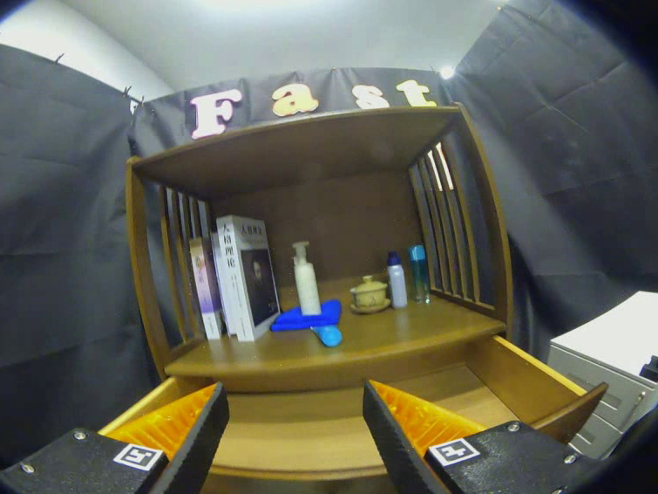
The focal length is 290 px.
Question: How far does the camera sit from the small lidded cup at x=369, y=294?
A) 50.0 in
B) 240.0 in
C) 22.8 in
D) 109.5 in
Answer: C)

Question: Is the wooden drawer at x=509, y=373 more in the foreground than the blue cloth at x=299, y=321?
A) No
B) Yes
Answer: B)

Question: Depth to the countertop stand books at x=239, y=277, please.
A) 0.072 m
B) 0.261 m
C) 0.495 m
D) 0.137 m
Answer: C)

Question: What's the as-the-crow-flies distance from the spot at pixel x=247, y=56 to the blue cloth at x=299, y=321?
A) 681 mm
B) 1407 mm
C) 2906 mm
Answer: C)

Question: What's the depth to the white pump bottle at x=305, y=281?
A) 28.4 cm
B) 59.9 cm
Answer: B)

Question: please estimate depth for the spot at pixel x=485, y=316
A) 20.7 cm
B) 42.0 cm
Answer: B)

